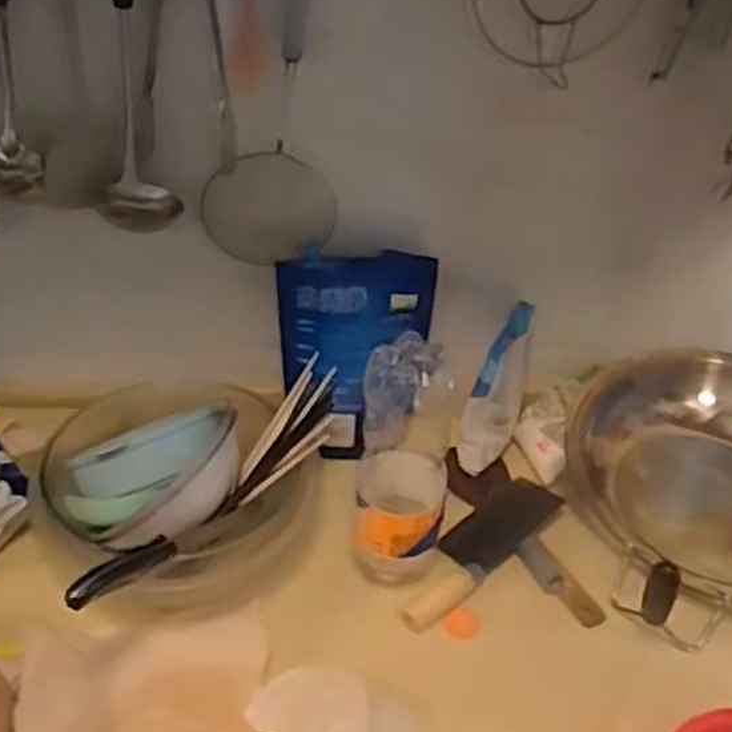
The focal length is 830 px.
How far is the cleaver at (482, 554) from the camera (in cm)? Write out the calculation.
Opposite edges: (401, 617), (544, 487)
Physical size ~ 21.0 cm
Size in the image = sqrt((544 - 401)**2 + (617 - 487)**2) = 193 px
Depth = focal length * physical size / size in the image = 830 * 21.0 / 193 = 90.3 cm
